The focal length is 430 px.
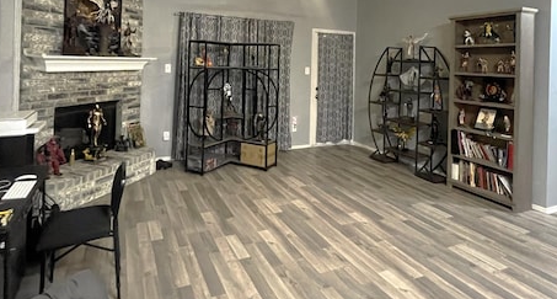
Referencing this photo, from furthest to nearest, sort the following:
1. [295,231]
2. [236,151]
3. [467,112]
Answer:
[236,151] → [467,112] → [295,231]

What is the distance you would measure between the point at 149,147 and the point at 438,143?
12.7ft

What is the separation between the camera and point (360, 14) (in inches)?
292

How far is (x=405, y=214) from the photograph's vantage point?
417cm

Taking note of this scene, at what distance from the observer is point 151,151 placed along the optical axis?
18.5ft

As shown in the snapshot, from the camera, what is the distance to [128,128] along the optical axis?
564 centimetres

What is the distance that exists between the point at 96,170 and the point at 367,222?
9.08 feet

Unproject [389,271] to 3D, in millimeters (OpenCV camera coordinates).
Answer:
(768, 841, 2991)

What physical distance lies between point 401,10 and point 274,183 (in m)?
3.29

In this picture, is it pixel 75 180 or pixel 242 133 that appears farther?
pixel 242 133

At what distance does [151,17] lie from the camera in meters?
6.01

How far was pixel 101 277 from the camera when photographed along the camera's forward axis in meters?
2.91

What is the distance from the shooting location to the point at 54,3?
14.1 feet

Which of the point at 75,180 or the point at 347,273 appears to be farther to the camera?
the point at 75,180

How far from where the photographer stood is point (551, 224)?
3.92 m

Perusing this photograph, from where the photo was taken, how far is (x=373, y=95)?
7.18 m

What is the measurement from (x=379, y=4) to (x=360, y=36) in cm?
71

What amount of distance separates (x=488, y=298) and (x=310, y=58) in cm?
534

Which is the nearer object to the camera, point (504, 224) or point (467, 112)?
point (504, 224)

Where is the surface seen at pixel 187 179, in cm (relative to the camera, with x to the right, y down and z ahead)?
(-112, 36, 544)

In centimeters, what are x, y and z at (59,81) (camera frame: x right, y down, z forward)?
(-220, -69, 447)

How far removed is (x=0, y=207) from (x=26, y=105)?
2236mm

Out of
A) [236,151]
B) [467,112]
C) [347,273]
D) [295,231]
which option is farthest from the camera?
[236,151]
